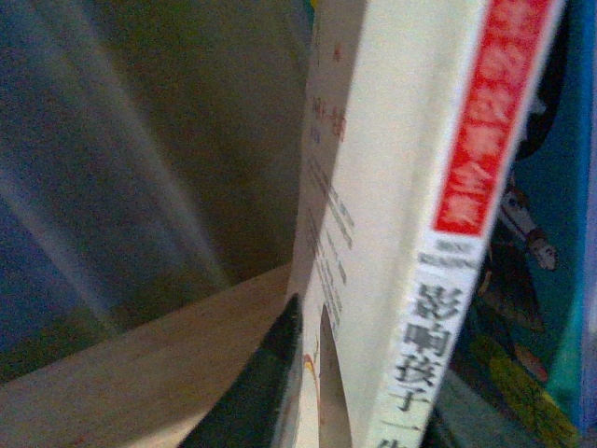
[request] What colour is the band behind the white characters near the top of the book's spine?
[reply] Red
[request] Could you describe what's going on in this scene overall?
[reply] A mostly white book with Chinese characters on its spine stands upright, seen from very close up. To its right is something with a blue and teal edge and colourful artwork, while a light wood-toned surface and a dim, plain background lie to the left. Dark, blurry shapes, probably the gripper's fingers, poke in from the bottom edge on either side of the book.
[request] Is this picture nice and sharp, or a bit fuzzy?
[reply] It is rather soft and grainy, with blurry edges on much of the printed text.
[request] Give the 3D distance separating the spot at pixel (373, 370) and the teal-edged book near (536, 281). I need it in cm. Tell me briefly.
[reply] I'd say 7.8 centimetres.
[request] how far is it the white paperback book near (392, 187) to the spot at pixel (518, 357)
I need it in cm. Tell me briefly.
[reply] Estimated: 11.3 centimetres.
